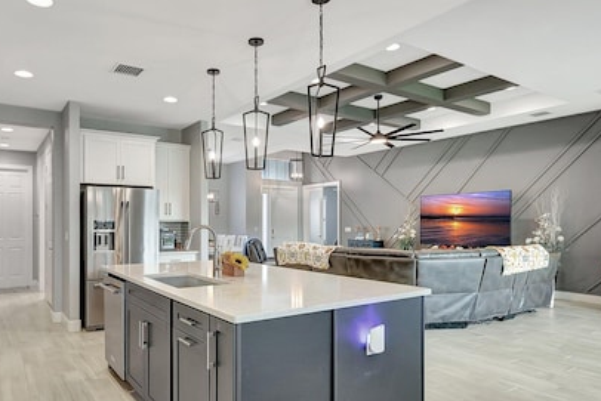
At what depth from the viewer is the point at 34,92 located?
14.5 ft

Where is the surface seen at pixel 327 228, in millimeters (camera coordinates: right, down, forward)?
(635, 749, 11203)

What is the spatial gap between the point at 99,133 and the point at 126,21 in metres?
2.51

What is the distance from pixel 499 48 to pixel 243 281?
3.24m

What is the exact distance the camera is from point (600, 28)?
4.05 meters

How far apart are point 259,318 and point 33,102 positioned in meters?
4.57

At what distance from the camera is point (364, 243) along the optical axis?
30.6 feet

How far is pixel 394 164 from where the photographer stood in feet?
31.6

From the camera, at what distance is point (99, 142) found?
16.9 feet

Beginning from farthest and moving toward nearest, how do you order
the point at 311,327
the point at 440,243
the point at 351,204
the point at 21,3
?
the point at 351,204
the point at 440,243
the point at 21,3
the point at 311,327

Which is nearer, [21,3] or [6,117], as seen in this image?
[21,3]

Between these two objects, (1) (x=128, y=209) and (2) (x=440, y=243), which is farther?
(2) (x=440, y=243)

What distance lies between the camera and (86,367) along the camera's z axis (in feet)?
11.2

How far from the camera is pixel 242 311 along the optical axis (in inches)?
70.3

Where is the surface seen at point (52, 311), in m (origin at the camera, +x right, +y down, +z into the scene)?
(-3.31, 1.48, 5.21)

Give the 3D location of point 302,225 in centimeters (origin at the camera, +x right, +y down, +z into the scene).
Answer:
(0, 72, 1187)

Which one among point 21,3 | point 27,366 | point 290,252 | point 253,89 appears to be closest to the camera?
point 21,3

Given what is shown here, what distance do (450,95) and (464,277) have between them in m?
2.60

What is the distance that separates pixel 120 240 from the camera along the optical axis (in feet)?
16.3

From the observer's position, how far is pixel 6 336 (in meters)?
4.22

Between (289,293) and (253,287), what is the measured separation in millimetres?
296

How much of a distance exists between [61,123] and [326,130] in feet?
13.5

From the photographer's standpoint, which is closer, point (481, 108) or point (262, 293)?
point (262, 293)
